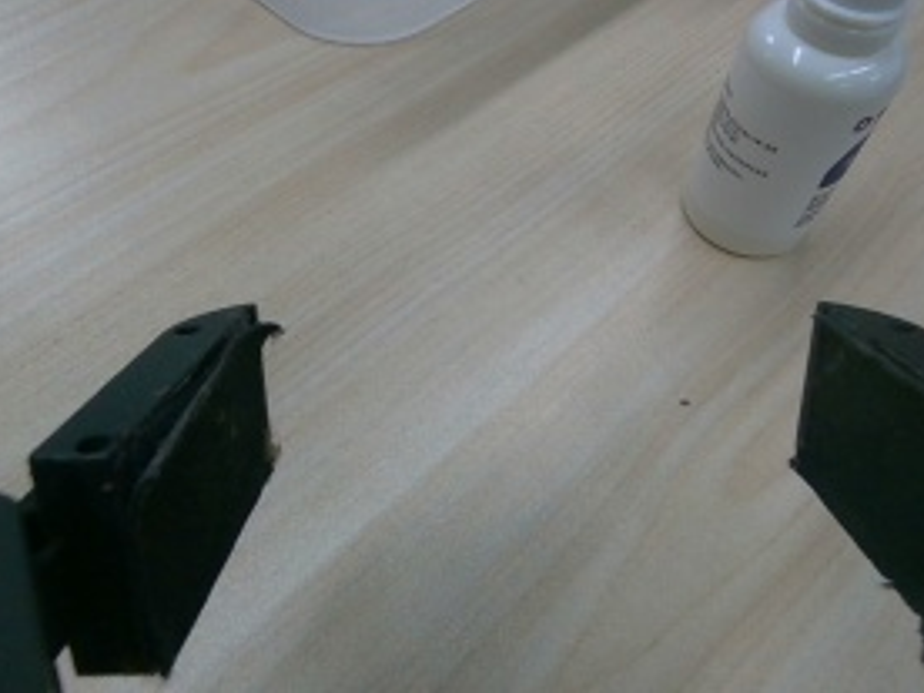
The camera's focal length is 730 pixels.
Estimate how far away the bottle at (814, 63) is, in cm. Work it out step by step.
Real span ~ 3.0 cm
Edges: (747, 29), (888, 100)
Apparent span = sqrt((888 - 747)**2 + (100 - 29)**2) = 158 px
Depth = focal length * real span / apparent span = 730 * 3.0 / 158 = 13.9 cm
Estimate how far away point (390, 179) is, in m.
0.19
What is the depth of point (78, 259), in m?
0.17
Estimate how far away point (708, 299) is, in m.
0.17
